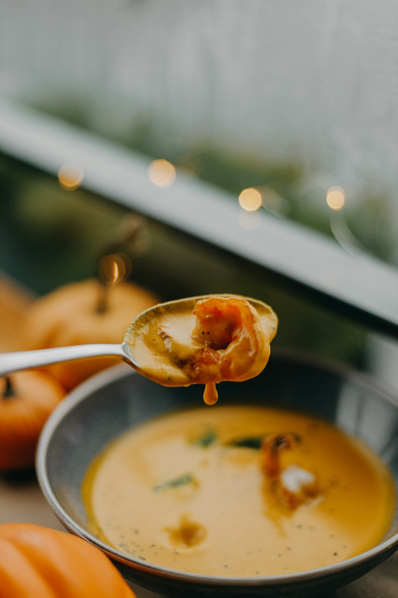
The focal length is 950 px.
How much distance separates the camera from the green herb garnish at (254, 441)? Answer: 475 mm
How much distance separates the camera from the orange pumpkin at (83, 322)? Answer: 558 mm
How much distance separates the camera from pixel (82, 223)? Answer: 713 mm
How much distance separates the camera from pixel (141, 451)? Answer: 472 mm
